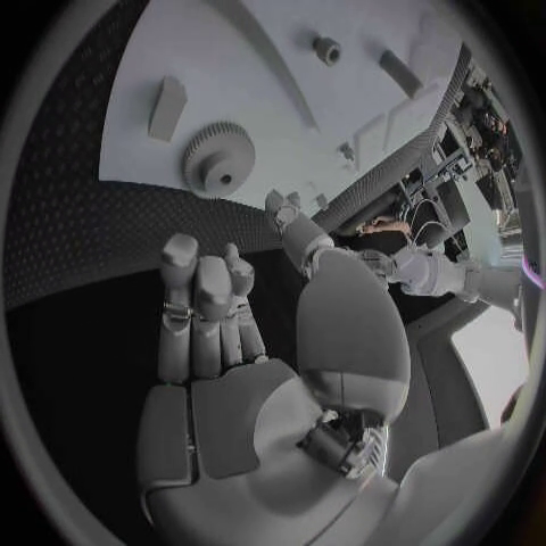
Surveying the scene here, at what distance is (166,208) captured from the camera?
12.8 cm

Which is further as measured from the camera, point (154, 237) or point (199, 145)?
point (154, 237)

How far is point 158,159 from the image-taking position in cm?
8.1

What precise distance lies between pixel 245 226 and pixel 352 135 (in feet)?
0.661

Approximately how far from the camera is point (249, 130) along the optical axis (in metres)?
0.102

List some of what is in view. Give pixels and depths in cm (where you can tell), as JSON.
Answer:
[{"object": "short peg", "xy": [327, 49]}, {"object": "gear", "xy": [216, 159], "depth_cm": 9.2}, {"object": "small rectangular block", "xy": [166, 109]}]

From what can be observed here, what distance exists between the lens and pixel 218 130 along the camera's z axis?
8.3 centimetres

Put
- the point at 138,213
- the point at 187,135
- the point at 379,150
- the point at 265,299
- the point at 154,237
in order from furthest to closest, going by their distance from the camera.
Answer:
the point at 265,299 > the point at 379,150 > the point at 154,237 > the point at 138,213 > the point at 187,135

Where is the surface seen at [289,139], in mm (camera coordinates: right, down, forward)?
(21, -105, 128)

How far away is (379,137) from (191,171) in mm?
258

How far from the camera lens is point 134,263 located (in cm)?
15.8

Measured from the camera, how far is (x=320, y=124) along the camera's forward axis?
0.380ft

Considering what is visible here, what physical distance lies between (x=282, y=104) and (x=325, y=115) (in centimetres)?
4.9

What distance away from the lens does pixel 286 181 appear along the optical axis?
0.193 metres

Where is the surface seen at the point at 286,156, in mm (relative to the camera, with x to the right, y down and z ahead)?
(19, -102, 149)

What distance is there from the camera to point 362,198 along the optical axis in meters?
0.474

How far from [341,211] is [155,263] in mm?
542

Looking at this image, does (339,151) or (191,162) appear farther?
(339,151)
